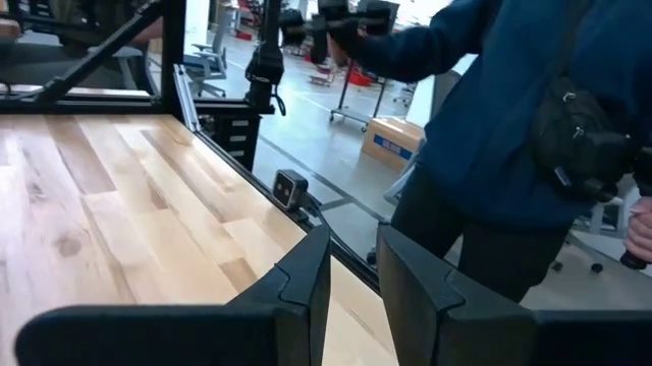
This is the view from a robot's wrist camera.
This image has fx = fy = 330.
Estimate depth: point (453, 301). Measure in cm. The depth of point (453, 301) is 6.1cm.
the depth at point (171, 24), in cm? Point (171, 24) sits 64.6cm from the camera.
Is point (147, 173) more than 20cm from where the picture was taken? Yes.
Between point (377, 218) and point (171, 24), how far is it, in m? The estimated distance from point (377, 218) to point (171, 24) is 1.654m.
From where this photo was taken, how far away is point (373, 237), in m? From where the picture was taken, point (373, 237) is about 1.881m away.
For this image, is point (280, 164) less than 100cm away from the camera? No.
